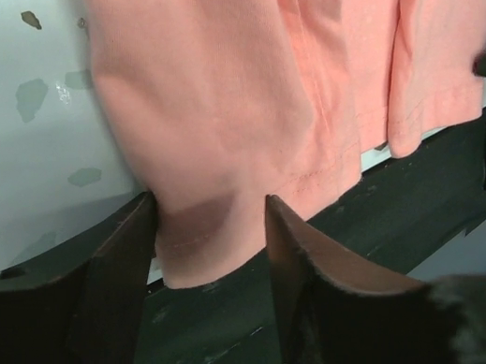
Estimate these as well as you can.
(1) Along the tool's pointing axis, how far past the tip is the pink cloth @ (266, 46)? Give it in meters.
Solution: Looks like 0.041 m.
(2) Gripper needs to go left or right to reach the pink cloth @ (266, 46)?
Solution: right
